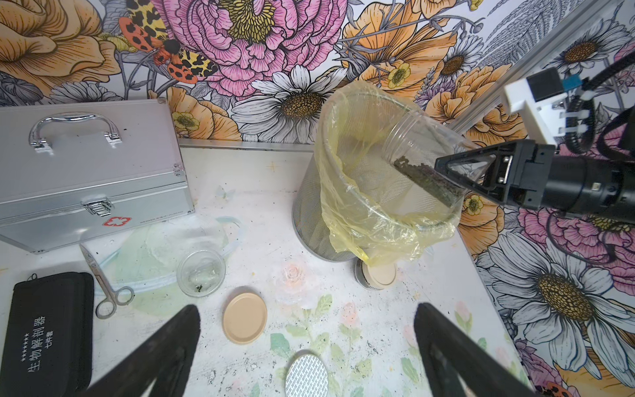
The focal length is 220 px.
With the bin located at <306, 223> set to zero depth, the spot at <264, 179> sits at 0.105 meters.
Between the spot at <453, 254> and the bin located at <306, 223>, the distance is 0.491 meters.
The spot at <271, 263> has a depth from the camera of 0.487 meters.
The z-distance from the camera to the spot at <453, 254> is 0.666 meters.
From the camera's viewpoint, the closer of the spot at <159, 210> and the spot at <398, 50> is the spot at <159, 210>.
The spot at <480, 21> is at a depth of 0.488 meters.
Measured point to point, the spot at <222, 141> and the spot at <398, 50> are 0.480 meters apart.
